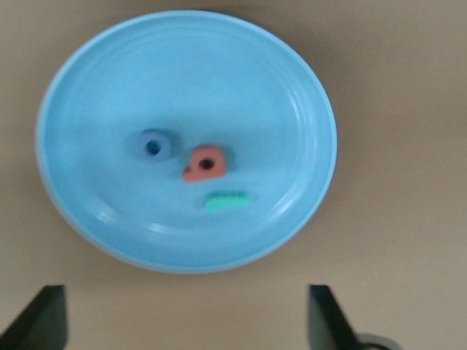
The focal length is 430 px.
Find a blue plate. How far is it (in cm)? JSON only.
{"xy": [198, 78], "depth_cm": 28.3}
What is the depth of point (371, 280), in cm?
37.6
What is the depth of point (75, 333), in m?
0.394
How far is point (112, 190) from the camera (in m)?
0.315
